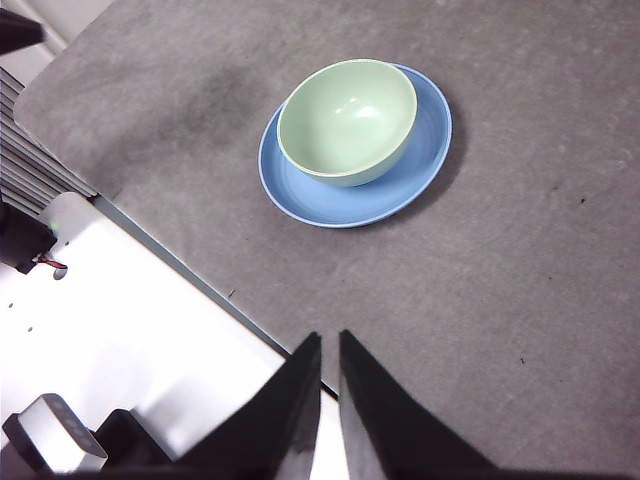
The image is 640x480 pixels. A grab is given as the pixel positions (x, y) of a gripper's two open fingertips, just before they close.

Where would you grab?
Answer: [[353, 151], [430, 124]]

